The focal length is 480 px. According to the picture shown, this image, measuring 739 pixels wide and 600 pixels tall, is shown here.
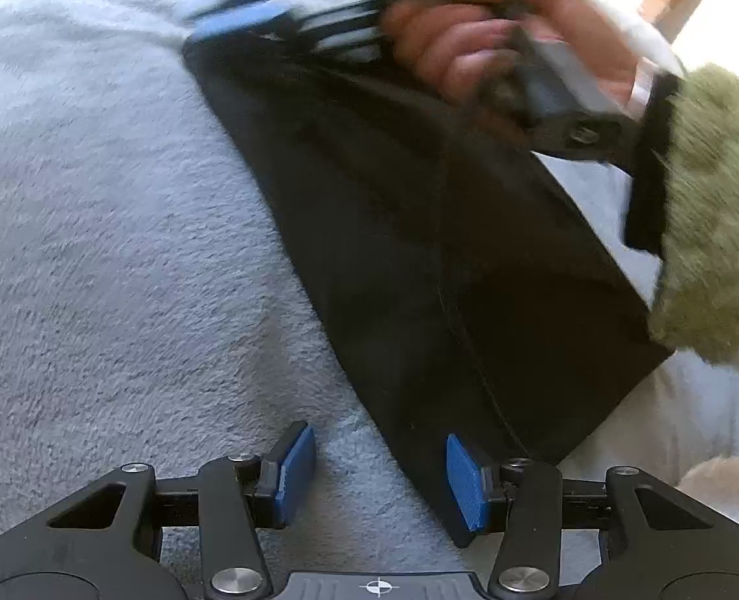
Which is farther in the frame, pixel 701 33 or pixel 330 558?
pixel 701 33

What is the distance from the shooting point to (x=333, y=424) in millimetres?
156

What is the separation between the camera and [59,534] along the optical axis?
0.063 metres

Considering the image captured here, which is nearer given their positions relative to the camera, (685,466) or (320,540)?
(320,540)

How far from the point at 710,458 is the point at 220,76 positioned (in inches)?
14.79

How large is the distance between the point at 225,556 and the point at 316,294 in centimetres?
11.8

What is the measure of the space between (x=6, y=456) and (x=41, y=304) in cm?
4.9

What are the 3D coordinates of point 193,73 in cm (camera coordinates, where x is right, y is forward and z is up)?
(-9.2, 22.2, 11.9)

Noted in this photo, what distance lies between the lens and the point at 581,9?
17.6 cm

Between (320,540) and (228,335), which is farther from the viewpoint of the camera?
(228,335)

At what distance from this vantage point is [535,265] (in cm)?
24.2

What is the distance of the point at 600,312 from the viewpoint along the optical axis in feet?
0.818

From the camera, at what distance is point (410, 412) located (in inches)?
6.36

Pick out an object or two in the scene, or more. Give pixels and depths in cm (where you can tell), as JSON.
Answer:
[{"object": "black garment", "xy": [444, 263], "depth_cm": 21.0}, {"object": "green cuff", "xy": [710, 211]}, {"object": "grey blanket", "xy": [56, 224], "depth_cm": 14.2}]

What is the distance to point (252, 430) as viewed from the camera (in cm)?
14.1

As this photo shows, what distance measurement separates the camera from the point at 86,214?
0.494 ft

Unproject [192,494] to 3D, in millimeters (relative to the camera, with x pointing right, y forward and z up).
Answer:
(-38, 92, -41)

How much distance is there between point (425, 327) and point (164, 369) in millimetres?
97
